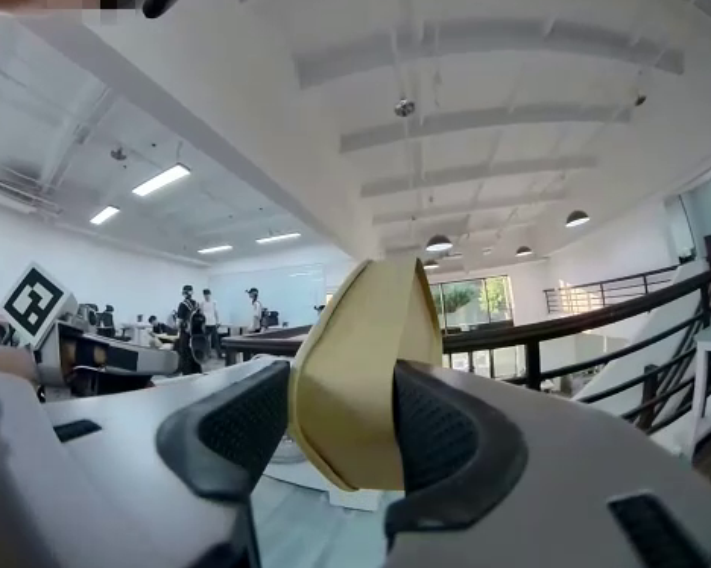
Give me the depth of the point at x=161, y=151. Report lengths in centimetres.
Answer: About 264.0 centimetres.
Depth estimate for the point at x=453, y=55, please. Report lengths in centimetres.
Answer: 160.5 centimetres or so.
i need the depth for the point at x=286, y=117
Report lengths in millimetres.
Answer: 1792 millimetres or so.
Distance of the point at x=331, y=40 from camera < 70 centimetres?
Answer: No
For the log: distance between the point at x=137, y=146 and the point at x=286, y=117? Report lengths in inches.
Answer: The distance is about 116.3 inches.
